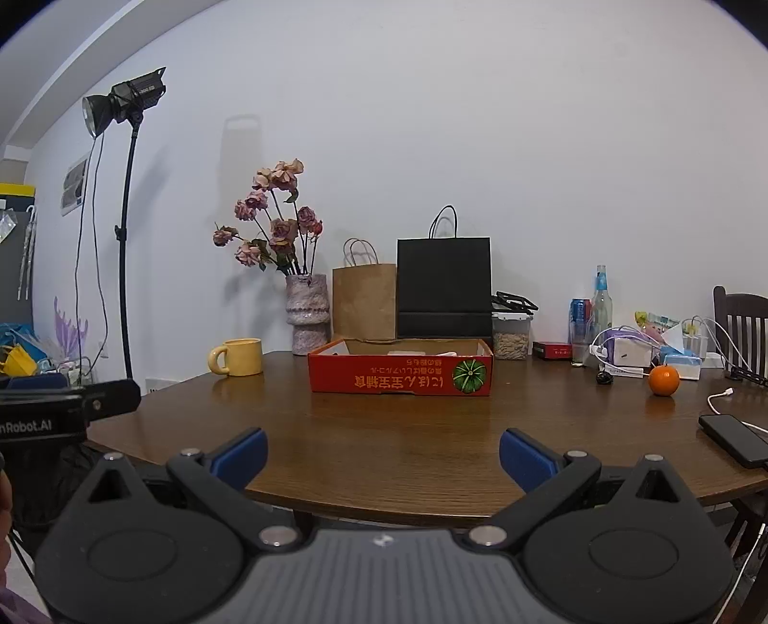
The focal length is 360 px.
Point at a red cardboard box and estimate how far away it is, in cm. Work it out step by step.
Pixel: (361, 367)
Edges: (308, 367), (492, 367)
Span in pixels = 492 - 308 = 184 px
True span ≈ 32.5 cm
Depth = focal length * true span / span in pixels = 360 * 32.5 / 184 = 63.6 cm
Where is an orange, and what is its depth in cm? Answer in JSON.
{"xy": [662, 380], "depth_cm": 50.6}
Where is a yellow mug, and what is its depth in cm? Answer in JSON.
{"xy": [244, 352], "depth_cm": 78.0}
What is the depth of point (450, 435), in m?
0.44
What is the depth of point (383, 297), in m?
1.01
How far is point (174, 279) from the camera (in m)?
1.27
